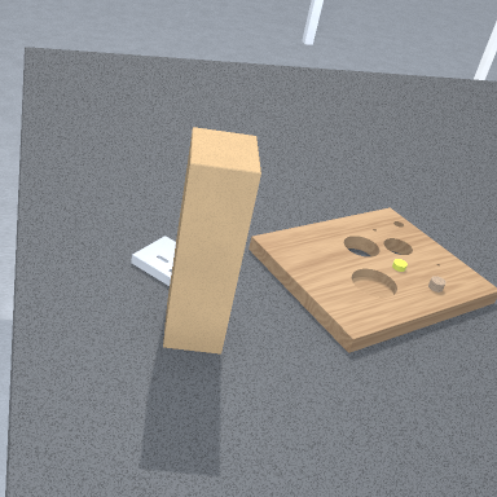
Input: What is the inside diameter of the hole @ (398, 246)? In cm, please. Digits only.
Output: 3.5
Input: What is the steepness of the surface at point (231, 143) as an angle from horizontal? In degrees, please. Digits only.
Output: 0
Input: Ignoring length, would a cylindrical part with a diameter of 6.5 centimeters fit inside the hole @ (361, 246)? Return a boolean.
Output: False
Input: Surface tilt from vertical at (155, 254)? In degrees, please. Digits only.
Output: 88
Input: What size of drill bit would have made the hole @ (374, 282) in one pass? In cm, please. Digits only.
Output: 5.0
